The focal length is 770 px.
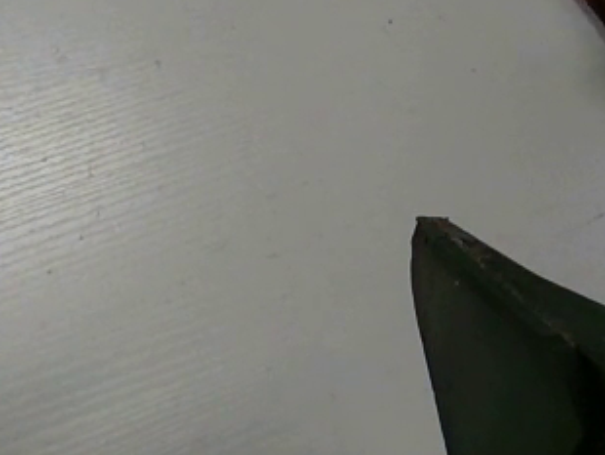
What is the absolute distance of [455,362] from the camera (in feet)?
0.417

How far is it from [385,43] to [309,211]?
95mm

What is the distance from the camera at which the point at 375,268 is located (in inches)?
13.68

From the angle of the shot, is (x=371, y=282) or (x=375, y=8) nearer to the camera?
(x=371, y=282)

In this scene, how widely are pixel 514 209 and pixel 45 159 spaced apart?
0.728 feet

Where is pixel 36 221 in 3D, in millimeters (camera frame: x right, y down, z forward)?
(-104, -2, 292)

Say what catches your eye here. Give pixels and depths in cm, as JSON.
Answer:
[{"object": "red pen", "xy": [598, 6], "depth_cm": 42.4}]

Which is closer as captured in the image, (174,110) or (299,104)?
(174,110)

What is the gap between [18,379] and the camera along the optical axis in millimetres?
281

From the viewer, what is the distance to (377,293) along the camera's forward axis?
346 millimetres

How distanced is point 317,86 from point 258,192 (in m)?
0.059

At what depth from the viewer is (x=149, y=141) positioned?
315mm

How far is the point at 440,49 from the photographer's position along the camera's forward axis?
0.382 meters

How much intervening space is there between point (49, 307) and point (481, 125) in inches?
8.73

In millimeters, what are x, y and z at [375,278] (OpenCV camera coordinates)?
(31, 22, 347)

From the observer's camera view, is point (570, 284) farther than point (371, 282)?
Yes

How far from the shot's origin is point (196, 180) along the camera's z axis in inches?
12.64

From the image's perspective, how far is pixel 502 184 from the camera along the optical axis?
38.3cm
